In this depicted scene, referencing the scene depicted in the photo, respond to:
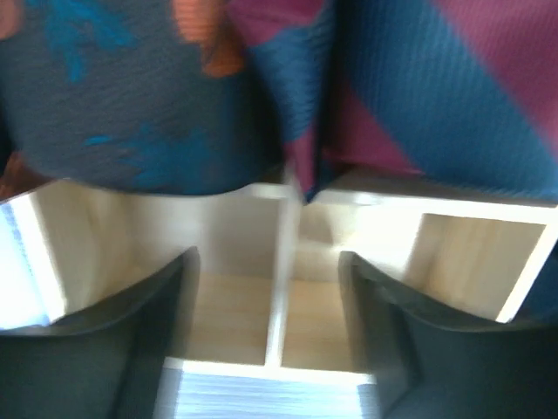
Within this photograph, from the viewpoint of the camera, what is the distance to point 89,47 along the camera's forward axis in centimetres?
6.9

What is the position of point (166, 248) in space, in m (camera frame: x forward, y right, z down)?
(0.169, -0.056, 0.018)

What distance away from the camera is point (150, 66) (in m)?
0.070

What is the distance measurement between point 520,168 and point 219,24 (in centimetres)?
7.2

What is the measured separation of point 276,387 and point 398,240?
13.1 cm

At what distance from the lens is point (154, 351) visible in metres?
0.088

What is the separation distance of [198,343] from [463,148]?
117mm

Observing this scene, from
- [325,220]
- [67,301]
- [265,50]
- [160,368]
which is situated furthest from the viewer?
[325,220]

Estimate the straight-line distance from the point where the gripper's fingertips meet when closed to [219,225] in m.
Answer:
0.031

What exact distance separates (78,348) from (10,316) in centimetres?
19.1

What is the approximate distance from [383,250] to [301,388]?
117 millimetres

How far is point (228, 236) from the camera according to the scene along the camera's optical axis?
0.165m

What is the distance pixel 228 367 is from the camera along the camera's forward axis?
13.2 centimetres

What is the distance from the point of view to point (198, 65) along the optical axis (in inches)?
2.73

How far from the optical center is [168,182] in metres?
0.080

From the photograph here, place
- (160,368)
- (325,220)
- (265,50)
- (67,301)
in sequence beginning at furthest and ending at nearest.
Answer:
(325,220), (67,301), (160,368), (265,50)

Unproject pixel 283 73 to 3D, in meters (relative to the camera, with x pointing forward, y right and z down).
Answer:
(0.067, 0.001, -0.027)

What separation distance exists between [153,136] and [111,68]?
0.051ft

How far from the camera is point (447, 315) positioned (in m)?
0.075

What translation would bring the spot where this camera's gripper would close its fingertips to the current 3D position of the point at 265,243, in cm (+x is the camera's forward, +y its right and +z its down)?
(1.7, -0.4, -0.2)

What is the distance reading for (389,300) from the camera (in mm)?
88

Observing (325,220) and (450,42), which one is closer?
(450,42)

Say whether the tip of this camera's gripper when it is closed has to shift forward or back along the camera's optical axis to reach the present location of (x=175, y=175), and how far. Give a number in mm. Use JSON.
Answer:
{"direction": "back", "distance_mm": 70}

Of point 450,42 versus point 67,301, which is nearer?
point 450,42

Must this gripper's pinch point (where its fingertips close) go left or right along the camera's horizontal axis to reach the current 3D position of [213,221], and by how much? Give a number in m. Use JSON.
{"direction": "left", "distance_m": 0.028}

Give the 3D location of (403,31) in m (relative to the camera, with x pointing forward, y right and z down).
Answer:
(0.067, 0.024, -0.036)

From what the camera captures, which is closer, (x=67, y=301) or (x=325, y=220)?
(x=67, y=301)
